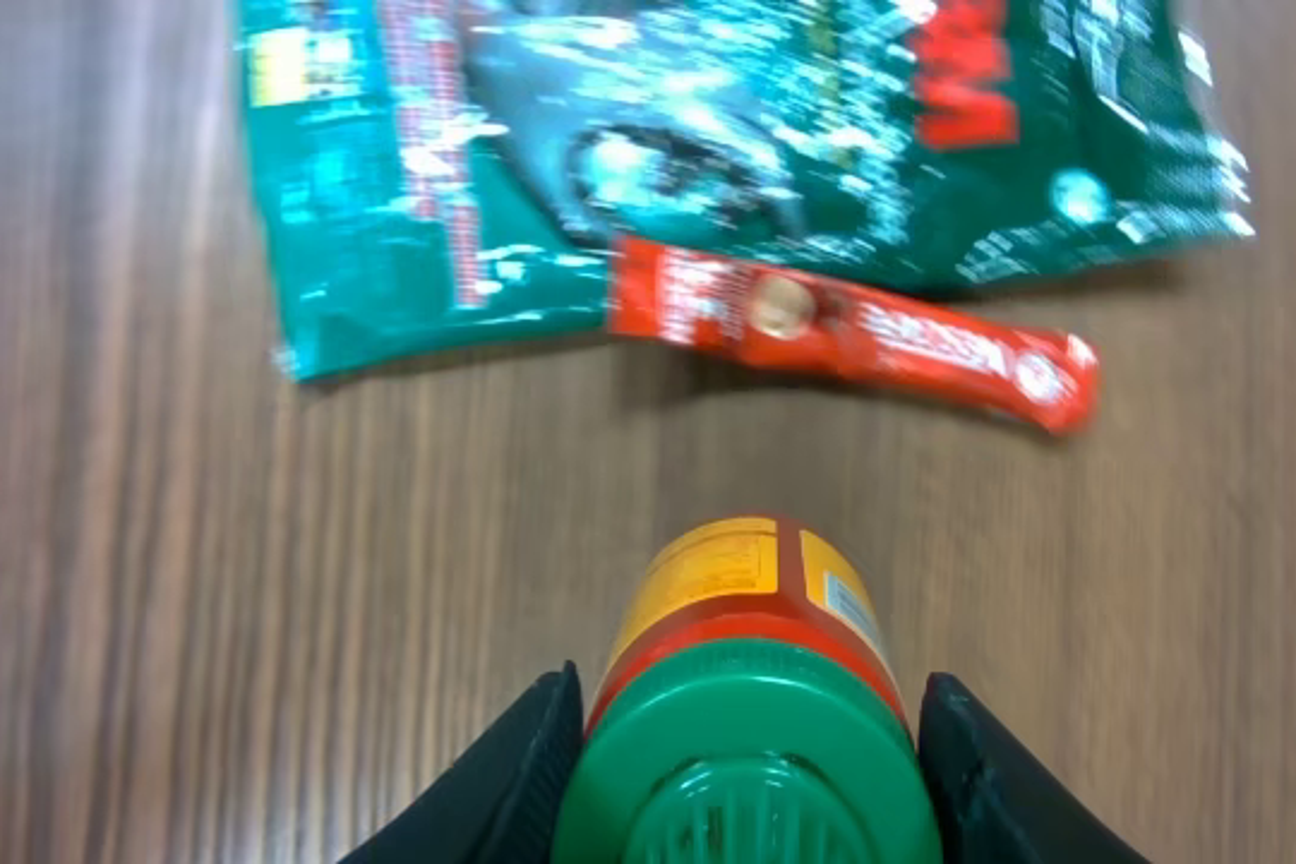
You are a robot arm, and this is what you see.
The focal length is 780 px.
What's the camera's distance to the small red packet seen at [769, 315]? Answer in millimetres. Maybe 230 mm.
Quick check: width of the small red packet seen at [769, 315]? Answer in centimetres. Looks like 2.8 cm.
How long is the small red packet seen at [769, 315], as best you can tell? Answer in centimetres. Around 15.0 cm, longest side.
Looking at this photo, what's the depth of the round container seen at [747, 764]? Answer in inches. Around 2.8 in.
